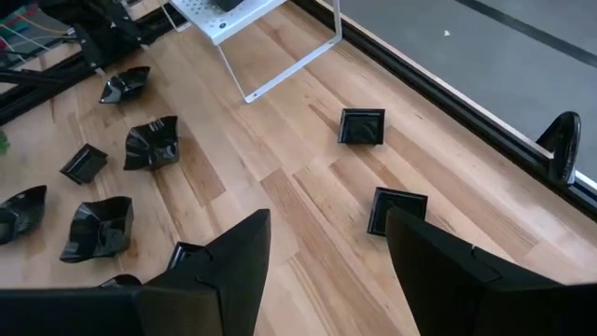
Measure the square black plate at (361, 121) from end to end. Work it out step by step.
Actual span ≈ 6.2 cm
Edge pixels: (340, 125), (384, 127)
Span in the image = √((384 - 340)² + (127 - 125)²) = 44 px
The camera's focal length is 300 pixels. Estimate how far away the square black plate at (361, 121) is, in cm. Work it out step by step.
Distance from the camera = focal length · actual span / span in the image = 300 · 6.2 / 44 = 42.3 cm
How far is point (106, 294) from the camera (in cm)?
3.4
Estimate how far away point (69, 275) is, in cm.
41.9
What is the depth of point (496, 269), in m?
0.062
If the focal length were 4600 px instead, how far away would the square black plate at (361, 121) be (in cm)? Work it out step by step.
Distance from the camera = focal length · actual span / span in the image = 4600 · 6.2 / 44 = 648.2 cm
